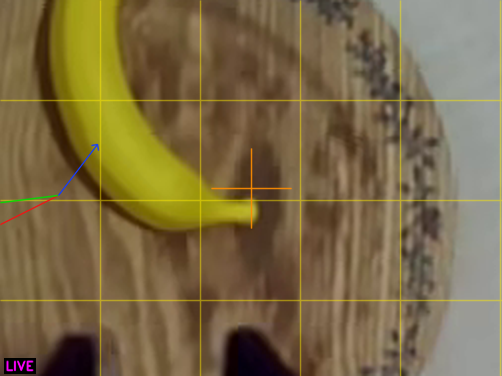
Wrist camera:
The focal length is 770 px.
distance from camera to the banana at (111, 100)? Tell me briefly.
Looks like 0.360 m.
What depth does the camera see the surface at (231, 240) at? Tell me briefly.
Roughly 0.402 m.
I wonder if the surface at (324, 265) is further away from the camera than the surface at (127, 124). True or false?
True
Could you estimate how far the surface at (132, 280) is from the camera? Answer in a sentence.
The depth is 0.386 m.
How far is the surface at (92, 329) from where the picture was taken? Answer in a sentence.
I'd estimate 0.377 m.
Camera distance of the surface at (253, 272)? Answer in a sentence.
It's about 0.405 m away.
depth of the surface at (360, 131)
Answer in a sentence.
The depth is 0.426 m.
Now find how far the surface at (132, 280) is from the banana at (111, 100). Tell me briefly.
Straight line: 0.093 m.
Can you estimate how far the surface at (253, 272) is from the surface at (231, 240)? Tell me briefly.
Around 0.021 m.
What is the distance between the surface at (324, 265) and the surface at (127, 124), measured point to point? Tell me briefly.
roughly 0.134 m
